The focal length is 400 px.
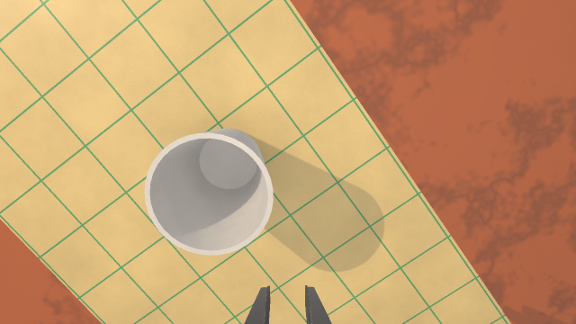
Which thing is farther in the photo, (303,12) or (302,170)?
(302,170)

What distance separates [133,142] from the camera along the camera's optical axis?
306 millimetres

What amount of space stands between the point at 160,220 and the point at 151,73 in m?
0.12

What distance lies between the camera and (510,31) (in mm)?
292

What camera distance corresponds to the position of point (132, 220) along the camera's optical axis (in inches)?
12.63

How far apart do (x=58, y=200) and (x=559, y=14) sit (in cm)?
40.4

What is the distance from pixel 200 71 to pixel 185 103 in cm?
2.6

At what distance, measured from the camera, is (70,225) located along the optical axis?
0.32m

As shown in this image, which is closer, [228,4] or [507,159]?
[228,4]

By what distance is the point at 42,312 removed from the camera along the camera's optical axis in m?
0.34

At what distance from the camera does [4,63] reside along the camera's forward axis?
0.29 metres

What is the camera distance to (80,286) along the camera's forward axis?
1.095ft

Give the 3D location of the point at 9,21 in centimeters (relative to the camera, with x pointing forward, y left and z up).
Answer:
(28.4, 19.8, 10.0)

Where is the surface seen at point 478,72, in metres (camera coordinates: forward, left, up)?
(0.299, -0.142, 0.067)

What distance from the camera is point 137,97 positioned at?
0.30 meters

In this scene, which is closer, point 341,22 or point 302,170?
point 341,22

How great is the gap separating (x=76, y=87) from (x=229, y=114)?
11.5 cm
